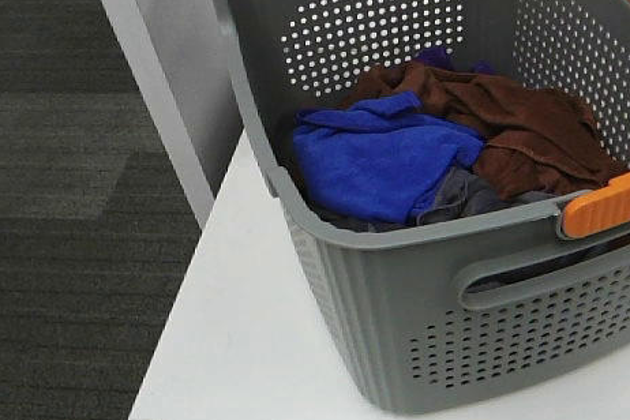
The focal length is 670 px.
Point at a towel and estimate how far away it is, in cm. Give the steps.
Location: (377, 160)
Opposite edges: (304, 177), (482, 143)
Size in the image = sqrt((482 - 304)**2 + (177 - 143)**2) = 181 px
Actual size ~ 13.8 cm
Distance from the camera = focal length * actual size / size in the image = 670 * 13.8 / 181 = 51.1 cm
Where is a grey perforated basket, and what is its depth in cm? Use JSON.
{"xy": [427, 340], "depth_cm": 37.9}
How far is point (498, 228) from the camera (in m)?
0.303
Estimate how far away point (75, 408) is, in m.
1.295
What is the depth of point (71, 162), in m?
1.749
